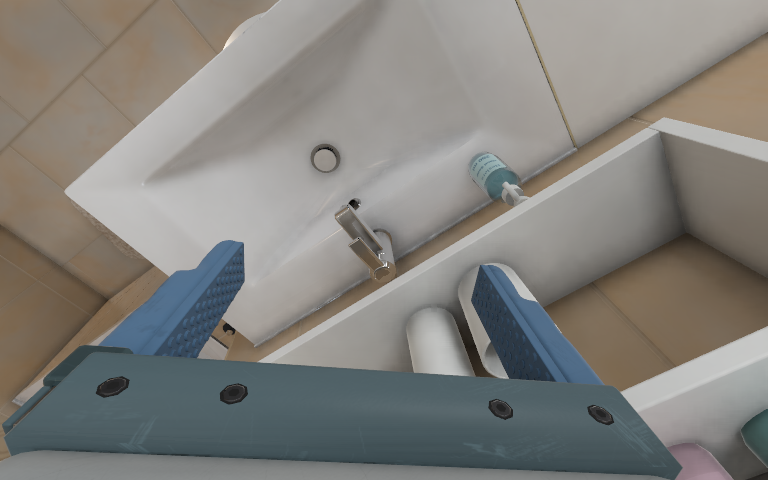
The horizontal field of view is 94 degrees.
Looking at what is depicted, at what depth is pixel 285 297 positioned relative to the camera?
76.3cm

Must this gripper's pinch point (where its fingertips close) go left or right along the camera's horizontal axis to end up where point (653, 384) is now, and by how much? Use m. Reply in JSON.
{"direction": "right", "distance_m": 0.163}

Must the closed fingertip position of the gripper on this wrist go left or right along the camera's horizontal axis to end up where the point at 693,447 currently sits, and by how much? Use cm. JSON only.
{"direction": "right", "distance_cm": 19.6}

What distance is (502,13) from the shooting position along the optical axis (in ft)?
1.770

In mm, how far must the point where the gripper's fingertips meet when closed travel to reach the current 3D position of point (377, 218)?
530

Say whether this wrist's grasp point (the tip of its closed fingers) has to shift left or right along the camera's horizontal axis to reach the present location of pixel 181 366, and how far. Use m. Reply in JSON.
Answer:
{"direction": "left", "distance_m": 0.030}

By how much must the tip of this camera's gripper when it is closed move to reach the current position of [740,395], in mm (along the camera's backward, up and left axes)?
(-36, -72, -208)

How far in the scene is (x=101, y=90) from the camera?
1332mm

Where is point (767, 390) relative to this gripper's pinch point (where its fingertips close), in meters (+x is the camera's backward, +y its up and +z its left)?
(-0.035, -0.069, -0.223)

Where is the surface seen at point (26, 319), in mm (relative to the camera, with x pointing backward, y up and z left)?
(-1445, -322, 1448)

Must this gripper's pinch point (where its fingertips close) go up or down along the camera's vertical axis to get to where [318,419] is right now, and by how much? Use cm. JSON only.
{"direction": "down", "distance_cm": 1.6}

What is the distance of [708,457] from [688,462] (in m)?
0.013

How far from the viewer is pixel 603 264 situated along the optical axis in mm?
422

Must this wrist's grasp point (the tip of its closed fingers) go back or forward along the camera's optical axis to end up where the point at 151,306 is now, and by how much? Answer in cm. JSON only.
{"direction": "back", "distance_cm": 5.8}

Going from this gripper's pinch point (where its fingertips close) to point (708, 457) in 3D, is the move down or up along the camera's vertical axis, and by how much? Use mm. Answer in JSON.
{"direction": "down", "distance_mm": 112}

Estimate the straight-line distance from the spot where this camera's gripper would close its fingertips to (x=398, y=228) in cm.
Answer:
54.3

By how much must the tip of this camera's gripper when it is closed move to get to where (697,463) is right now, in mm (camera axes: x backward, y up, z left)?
(-44, -114, -191)

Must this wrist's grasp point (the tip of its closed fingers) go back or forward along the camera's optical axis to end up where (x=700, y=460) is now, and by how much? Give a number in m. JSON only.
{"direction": "forward", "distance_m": 0.044}

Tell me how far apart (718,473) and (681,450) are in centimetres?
1.7

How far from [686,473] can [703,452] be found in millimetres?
19
